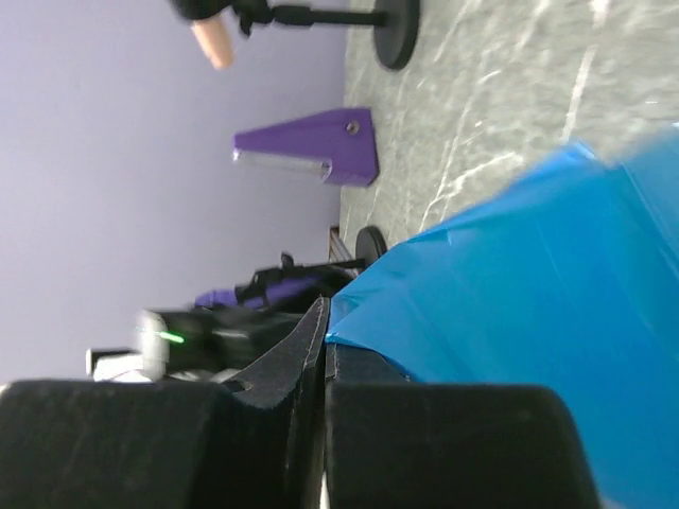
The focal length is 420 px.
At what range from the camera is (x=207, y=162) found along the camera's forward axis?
0.744m

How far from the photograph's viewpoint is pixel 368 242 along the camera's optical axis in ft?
2.110

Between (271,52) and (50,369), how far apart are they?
766 millimetres

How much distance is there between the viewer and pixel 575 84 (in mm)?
267

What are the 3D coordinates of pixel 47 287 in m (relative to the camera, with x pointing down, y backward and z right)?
(0.066, -0.763, -0.555)

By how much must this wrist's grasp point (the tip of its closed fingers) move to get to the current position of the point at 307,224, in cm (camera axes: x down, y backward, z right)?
(-7.6, -71.4, -7.8)

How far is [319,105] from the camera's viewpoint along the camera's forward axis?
0.753 metres

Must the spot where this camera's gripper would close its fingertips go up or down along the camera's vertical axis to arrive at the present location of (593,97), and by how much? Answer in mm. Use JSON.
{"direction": "up", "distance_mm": 114}

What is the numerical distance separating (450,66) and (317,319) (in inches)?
14.30

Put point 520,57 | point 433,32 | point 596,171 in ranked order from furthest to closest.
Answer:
point 433,32 → point 520,57 → point 596,171

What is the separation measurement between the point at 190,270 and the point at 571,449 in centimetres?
87.0

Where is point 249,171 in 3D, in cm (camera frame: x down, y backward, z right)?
(-15.0, -77.4, -18.1)

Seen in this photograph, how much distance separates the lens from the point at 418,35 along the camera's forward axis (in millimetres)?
452

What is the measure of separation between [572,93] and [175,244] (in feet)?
2.353

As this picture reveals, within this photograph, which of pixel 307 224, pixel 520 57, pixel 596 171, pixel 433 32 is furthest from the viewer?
pixel 307 224

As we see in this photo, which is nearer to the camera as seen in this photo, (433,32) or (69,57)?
(433,32)

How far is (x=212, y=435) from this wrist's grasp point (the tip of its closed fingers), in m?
0.115

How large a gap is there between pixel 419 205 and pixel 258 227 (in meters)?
0.429

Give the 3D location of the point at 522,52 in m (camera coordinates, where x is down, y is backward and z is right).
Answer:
(-0.149, -0.308, 0.131)

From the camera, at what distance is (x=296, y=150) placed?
587 mm

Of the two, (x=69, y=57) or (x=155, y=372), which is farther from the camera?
(x=69, y=57)

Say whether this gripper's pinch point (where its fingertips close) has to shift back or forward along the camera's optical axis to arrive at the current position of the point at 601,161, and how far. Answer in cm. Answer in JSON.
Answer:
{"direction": "forward", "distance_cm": 10.6}

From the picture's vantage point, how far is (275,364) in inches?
3.37

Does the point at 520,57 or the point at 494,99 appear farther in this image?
the point at 494,99

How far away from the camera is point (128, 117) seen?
672mm

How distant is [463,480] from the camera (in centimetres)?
2.9

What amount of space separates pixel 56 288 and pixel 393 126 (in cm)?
68.3
